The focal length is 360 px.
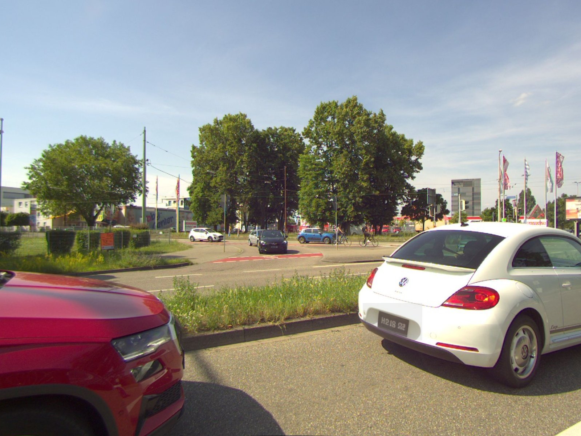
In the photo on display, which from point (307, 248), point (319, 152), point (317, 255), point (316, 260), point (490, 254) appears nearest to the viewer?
point (490, 254)

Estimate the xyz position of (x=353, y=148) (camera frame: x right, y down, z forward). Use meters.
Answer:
(9.66, -10.17, 54.71)

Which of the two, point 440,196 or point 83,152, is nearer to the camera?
point 440,196

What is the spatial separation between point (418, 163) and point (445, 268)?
208ft

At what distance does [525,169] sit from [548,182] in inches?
196

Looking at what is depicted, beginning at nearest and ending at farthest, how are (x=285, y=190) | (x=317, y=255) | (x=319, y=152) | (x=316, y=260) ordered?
(x=316, y=260)
(x=317, y=255)
(x=319, y=152)
(x=285, y=190)

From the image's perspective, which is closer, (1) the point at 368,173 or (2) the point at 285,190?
(1) the point at 368,173

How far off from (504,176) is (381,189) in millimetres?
19652

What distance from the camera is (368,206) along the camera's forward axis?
199ft

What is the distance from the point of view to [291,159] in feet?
234

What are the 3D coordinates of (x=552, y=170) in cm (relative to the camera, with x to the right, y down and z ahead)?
(3712, -639, 5041)

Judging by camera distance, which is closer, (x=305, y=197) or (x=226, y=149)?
(x=305, y=197)

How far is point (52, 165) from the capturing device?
74.2 m

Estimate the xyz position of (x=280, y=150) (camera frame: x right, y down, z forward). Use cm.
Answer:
(-202, -1255, 6955)

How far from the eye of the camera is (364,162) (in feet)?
200

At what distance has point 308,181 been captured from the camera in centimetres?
5846

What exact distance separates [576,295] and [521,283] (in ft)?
3.16

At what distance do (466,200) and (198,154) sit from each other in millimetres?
57215

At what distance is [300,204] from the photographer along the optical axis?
197 ft

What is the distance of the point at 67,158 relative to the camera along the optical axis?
73.1 m

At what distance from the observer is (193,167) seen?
73632 mm

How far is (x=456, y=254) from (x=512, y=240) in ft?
2.38

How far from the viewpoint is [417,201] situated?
6420 cm
